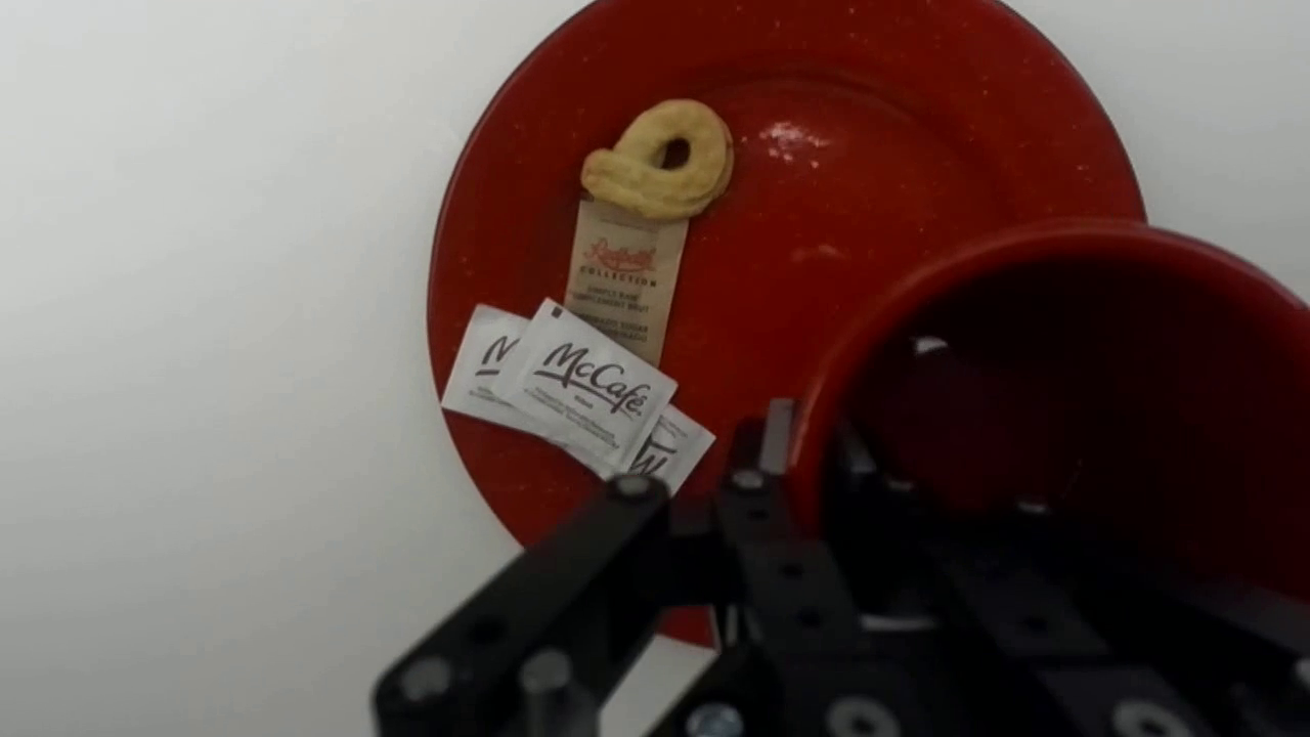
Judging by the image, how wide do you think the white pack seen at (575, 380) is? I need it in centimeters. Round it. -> 6 cm
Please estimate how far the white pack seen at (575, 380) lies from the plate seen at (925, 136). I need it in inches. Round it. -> 6 in
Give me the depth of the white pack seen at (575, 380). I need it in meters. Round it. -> 0.29 m
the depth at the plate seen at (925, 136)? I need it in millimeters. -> 271 mm
